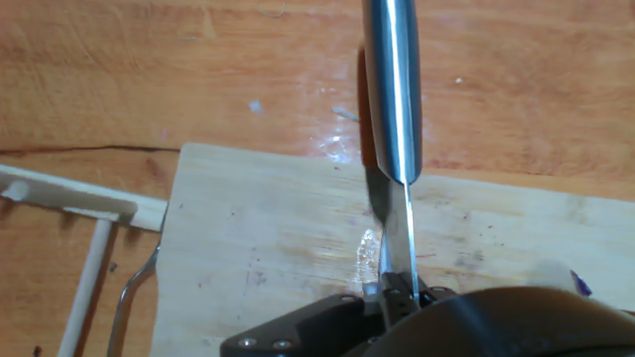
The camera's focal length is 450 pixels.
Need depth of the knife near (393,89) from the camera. 7.1 in.
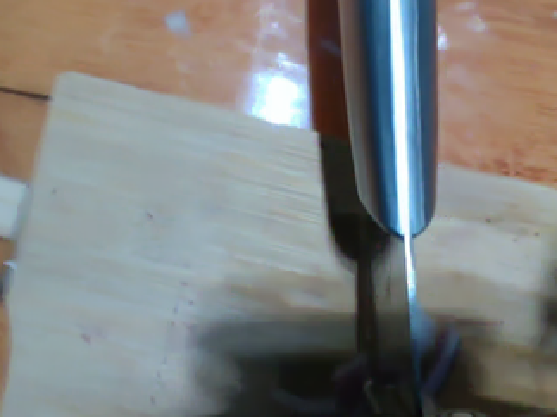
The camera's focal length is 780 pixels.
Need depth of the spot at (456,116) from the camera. 10.9 in.
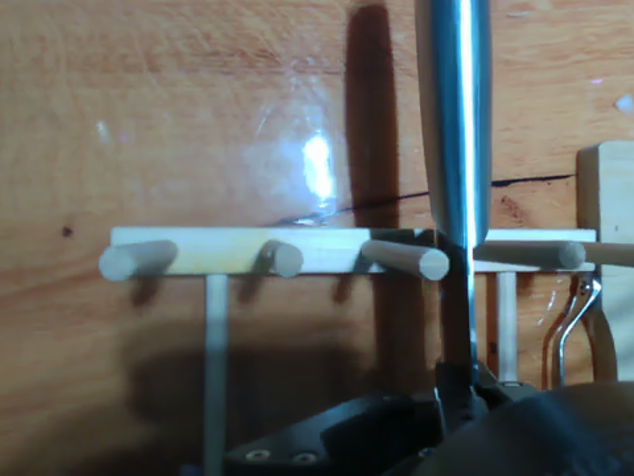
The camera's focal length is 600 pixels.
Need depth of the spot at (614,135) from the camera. 11.4 in.
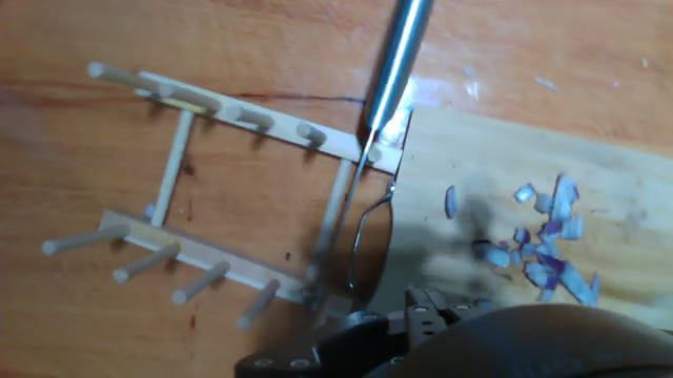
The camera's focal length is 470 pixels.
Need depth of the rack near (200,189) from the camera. 15.5 in.
